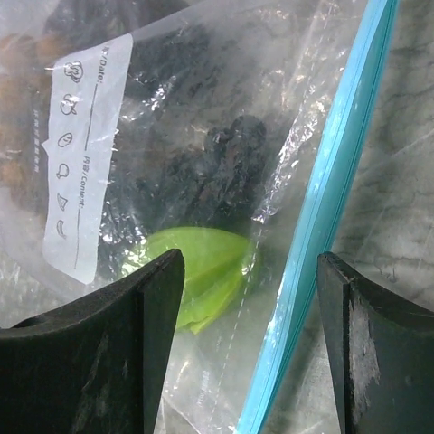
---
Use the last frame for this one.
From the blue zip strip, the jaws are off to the left as seen in the photo.
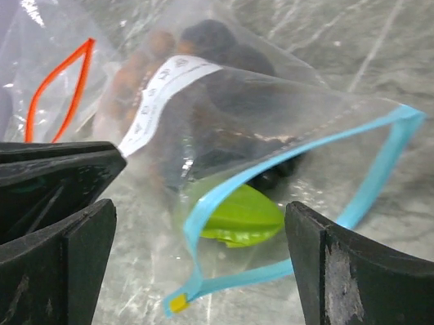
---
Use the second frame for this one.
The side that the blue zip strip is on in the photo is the right.
